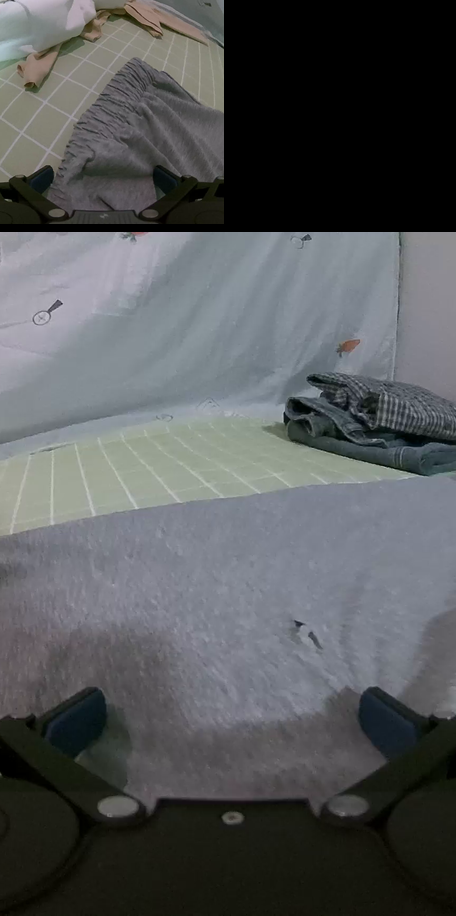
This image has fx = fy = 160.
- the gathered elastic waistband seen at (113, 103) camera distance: 7.3 inches
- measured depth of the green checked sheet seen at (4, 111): 6.6 inches
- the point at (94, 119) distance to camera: 6.7 inches
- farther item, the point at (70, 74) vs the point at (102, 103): the point at (70, 74)
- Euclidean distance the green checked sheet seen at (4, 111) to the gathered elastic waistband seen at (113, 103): 5.5 inches
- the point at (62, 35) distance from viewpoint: 8.3 inches
